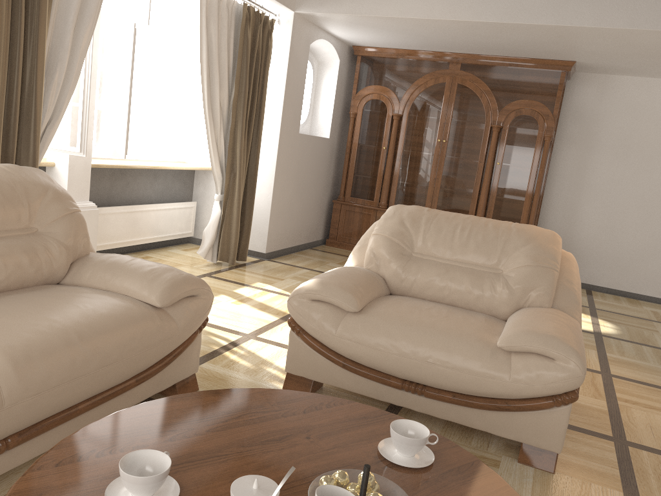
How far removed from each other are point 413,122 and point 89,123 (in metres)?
3.55

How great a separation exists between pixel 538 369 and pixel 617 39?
346cm

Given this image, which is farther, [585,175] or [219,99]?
[585,175]

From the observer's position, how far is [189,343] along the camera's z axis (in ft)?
8.00

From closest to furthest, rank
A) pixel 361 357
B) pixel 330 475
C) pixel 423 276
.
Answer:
pixel 330 475 → pixel 361 357 → pixel 423 276

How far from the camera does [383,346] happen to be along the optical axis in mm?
2476

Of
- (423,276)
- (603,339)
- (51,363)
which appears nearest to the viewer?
(51,363)

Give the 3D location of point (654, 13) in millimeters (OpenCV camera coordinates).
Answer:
(2342, -1690, 4134)

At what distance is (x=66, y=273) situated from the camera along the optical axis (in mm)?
2408

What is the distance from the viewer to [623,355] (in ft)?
13.3

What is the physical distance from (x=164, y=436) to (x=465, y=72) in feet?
18.0

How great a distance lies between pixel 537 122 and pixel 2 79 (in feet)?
15.8

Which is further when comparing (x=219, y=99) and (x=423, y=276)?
(x=219, y=99)

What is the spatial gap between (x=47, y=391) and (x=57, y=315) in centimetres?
30

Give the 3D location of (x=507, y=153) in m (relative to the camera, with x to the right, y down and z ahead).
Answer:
(1.85, -0.99, 5.99)

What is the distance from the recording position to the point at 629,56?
5.09 m

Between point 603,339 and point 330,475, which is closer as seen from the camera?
point 330,475

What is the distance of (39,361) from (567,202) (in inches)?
231

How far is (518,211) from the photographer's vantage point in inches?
237

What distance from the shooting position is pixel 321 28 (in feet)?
18.8

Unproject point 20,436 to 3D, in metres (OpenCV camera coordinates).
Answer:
(-0.92, 0.56, 1.70)

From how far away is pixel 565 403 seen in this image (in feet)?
7.38

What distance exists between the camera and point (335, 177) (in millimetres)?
6885
